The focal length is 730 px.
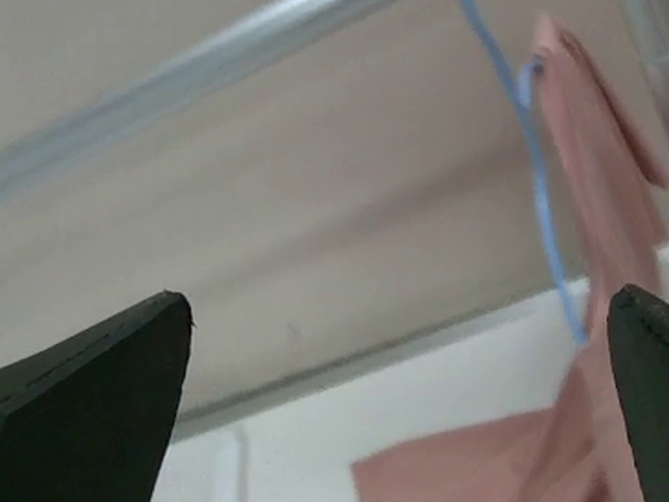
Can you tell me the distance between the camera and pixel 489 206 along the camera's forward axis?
672 millimetres

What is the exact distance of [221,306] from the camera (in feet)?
2.519

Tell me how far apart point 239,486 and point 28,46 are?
459 mm

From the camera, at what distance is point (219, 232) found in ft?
2.281

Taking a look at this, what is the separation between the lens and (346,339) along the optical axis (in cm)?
80.6

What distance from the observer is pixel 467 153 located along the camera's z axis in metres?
0.629

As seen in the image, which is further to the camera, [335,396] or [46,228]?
[335,396]

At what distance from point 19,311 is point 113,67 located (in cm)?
31.7

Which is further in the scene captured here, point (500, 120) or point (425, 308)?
point (425, 308)

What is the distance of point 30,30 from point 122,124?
0.315 metres

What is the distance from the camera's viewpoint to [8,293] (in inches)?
29.59

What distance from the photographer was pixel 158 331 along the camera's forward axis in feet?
0.451

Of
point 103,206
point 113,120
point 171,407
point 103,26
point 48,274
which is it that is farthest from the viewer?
point 48,274

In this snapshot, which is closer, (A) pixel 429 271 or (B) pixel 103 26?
(B) pixel 103 26

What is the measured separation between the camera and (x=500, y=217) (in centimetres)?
68.2

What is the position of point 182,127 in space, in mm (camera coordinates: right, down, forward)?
(-124, -102, 613)

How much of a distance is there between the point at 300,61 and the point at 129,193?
8.02 inches

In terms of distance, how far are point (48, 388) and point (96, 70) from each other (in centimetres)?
52.1

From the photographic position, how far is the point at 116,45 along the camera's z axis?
560 mm

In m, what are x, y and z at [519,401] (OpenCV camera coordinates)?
(0.174, 0.141, 0.675)

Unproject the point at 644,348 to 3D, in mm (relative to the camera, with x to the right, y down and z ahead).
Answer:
(54, 17, 122)

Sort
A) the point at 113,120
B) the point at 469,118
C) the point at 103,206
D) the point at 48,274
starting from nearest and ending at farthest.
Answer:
the point at 113,120 < the point at 469,118 < the point at 103,206 < the point at 48,274

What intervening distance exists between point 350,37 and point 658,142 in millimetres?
295
